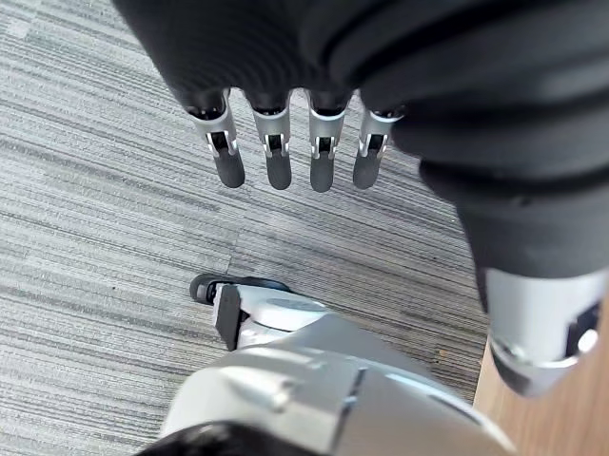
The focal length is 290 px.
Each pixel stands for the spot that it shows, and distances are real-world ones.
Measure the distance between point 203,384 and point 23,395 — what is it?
0.595 meters

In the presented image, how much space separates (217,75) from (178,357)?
578mm

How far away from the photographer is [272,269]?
22.56 inches

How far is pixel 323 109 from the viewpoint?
12.5 centimetres

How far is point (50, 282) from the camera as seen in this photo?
500mm

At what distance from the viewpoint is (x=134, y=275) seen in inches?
20.69

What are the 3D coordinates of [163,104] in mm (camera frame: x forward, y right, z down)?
(550, -285, -250)

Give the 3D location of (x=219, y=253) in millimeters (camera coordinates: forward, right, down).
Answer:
(555, -181, 32)

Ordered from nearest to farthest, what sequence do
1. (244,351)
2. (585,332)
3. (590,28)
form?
1. (590,28)
2. (585,332)
3. (244,351)

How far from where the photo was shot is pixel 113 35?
540 mm

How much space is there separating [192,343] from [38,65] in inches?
22.67

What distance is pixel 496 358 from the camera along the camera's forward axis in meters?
0.084

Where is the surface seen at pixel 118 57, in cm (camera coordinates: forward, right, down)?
(53.9, -36.4, -33.5)

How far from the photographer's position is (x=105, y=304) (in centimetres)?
51.4

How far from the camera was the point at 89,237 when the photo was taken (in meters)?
0.514

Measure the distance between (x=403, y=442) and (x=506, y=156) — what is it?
0.098 m

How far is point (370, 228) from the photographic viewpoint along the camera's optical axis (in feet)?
2.023

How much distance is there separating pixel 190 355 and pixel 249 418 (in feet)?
1.640

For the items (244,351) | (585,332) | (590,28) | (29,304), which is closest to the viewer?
(590,28)

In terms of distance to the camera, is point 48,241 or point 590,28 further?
point 48,241

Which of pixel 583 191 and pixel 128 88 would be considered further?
pixel 128 88

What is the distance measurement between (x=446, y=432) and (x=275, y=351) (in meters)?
0.079

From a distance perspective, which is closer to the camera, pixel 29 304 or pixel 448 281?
pixel 29 304
